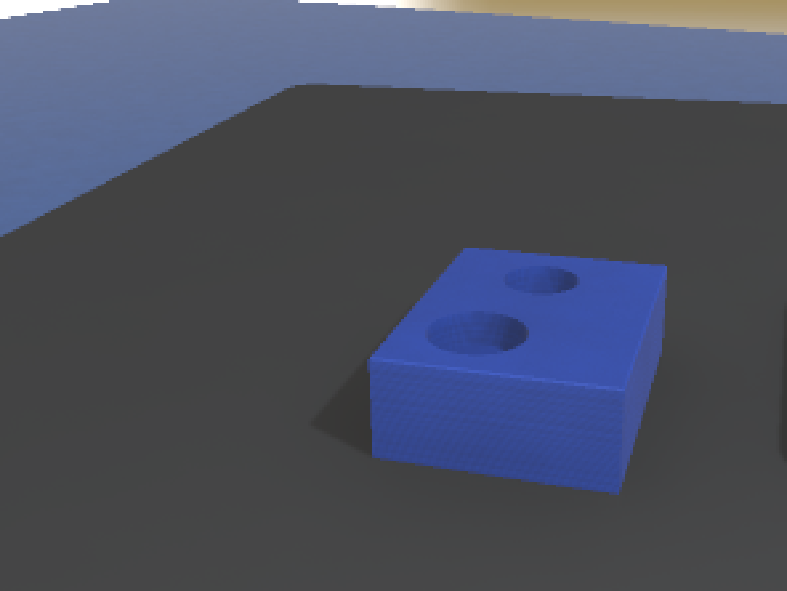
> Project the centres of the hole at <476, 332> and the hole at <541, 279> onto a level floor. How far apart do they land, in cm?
4
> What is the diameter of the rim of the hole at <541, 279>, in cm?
2
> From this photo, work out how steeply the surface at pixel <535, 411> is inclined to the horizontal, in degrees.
90
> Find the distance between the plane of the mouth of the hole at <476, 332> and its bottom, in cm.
1
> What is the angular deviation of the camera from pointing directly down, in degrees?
68
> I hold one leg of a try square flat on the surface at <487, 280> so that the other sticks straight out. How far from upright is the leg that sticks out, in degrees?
0
